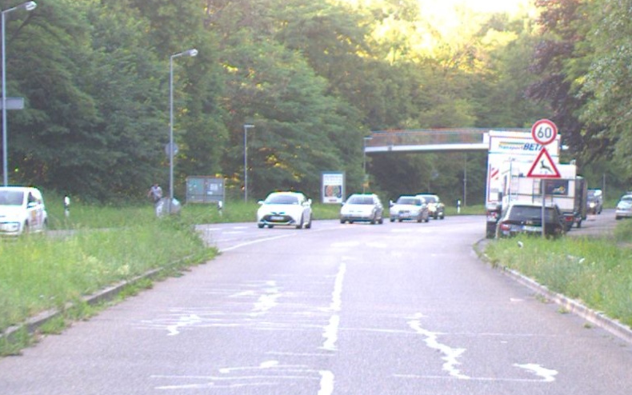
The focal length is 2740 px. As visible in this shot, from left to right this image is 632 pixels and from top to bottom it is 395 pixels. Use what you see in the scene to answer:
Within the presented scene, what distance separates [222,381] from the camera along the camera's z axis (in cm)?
2112

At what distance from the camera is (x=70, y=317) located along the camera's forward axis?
1102 inches

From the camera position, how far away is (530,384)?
21386 mm

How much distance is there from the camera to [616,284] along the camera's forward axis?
33.3 metres
